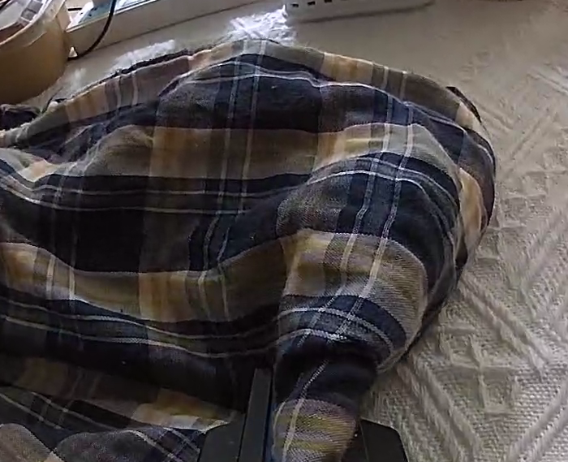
viewer distance to the spot at pixel [444, 61]	23.1 centimetres
distance from camera to the spot at pixel [565, 260]	13.9 centimetres
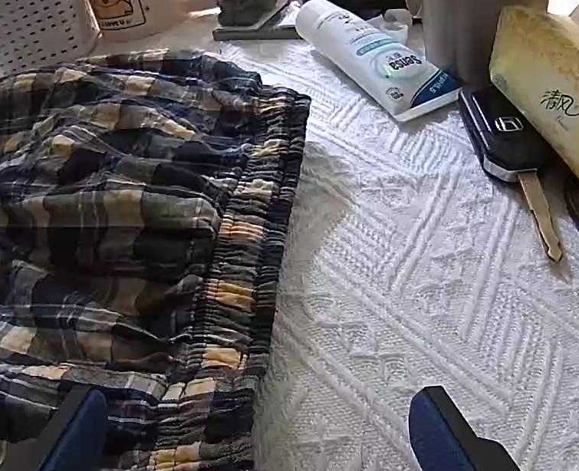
viewer distance to the spot at pixel [384, 321]	15.8 centimetres
distance from camera to the spot at pixel [118, 212]	16.6 centimetres
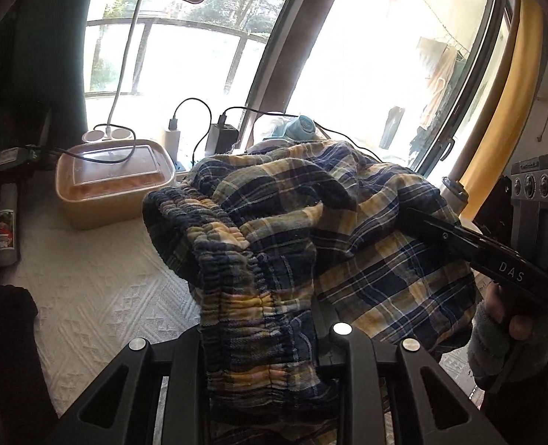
viewer distance to the spot at pixel [442, 92]	104.3 centimetres
distance from camera to the spot at pixel [136, 211]	25.2 centimetres
